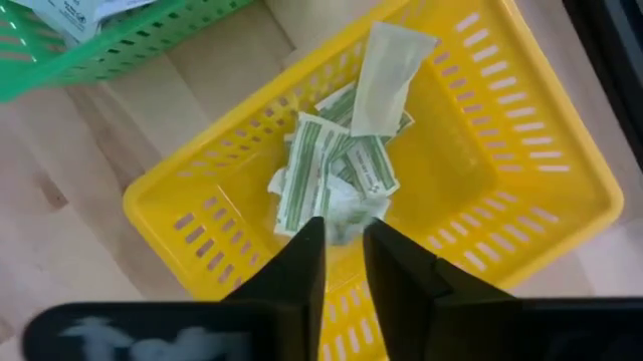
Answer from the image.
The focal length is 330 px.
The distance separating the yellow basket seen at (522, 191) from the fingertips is 98 millimetres.
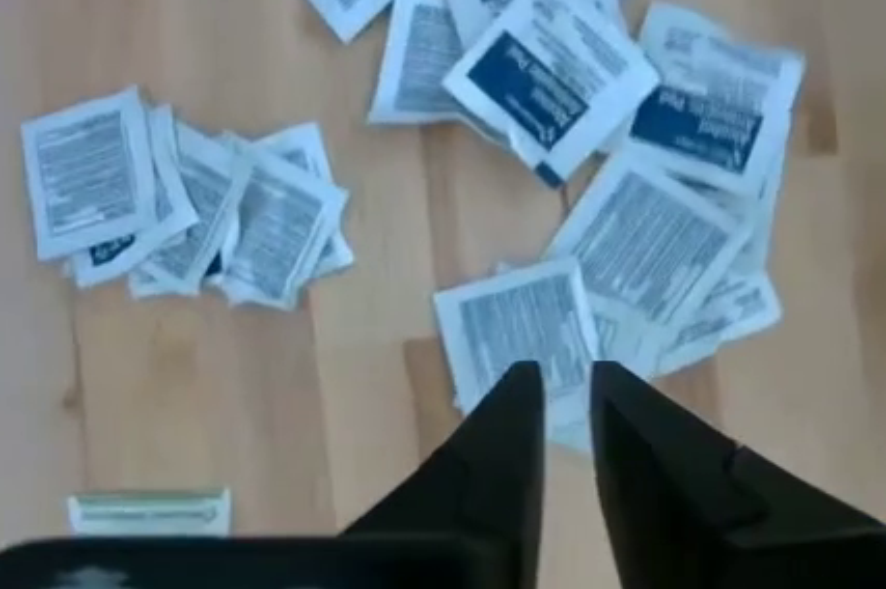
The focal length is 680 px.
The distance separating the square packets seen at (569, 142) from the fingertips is 118 millimetres.
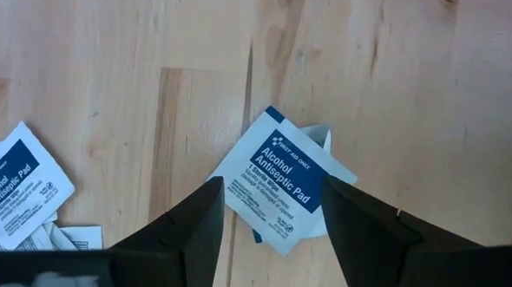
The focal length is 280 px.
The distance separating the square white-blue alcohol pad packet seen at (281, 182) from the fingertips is 20 millimetres.
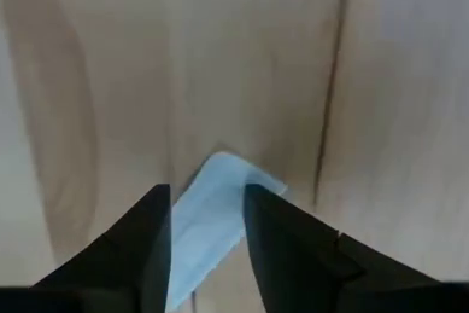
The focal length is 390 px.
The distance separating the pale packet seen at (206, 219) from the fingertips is 6 millimetres.
